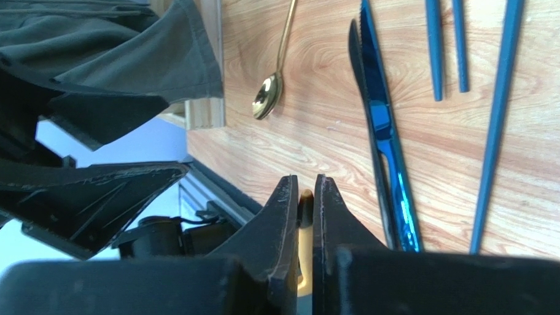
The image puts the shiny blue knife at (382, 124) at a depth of 0.284 m.
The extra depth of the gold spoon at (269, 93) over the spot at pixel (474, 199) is 0.192 m.
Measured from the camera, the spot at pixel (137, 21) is 0.582 m away.
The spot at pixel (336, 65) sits 0.333 m from the camera.
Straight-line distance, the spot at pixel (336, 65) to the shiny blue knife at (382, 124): 0.078 m.
